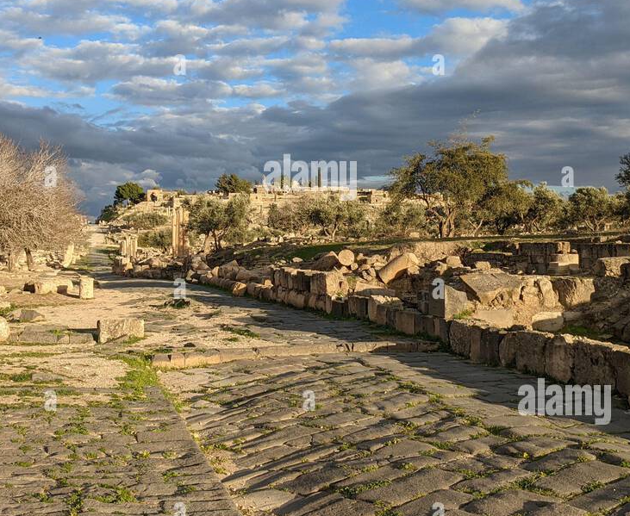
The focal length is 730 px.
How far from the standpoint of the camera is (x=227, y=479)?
7.44 metres

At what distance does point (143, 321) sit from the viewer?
1955 centimetres

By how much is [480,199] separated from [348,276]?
2450cm

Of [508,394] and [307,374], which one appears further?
[307,374]

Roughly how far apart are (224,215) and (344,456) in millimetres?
54436

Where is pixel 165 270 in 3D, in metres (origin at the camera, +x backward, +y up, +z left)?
(-44.05, -0.76, 8.94)

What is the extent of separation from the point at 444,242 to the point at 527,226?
36836 mm

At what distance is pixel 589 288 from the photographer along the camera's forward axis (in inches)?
611

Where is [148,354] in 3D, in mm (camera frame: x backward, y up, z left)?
(-14959, -1945, 3366)

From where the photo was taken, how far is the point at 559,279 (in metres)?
15.9

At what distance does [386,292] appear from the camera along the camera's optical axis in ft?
69.3

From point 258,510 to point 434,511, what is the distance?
1.57 metres

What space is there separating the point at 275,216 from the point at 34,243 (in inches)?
2177

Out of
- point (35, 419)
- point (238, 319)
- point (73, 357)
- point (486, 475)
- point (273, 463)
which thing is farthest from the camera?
point (238, 319)

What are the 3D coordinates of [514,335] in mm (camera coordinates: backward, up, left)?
(-11327, -1180, -3061)

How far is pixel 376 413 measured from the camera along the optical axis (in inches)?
356

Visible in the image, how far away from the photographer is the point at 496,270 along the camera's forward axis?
18.8 metres

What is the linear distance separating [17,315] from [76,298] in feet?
23.4

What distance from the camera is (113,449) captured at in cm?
824

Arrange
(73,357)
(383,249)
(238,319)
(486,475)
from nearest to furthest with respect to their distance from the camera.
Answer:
(486,475) < (73,357) < (238,319) < (383,249)

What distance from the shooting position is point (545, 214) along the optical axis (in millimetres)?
64581

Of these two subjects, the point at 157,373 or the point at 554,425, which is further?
the point at 157,373
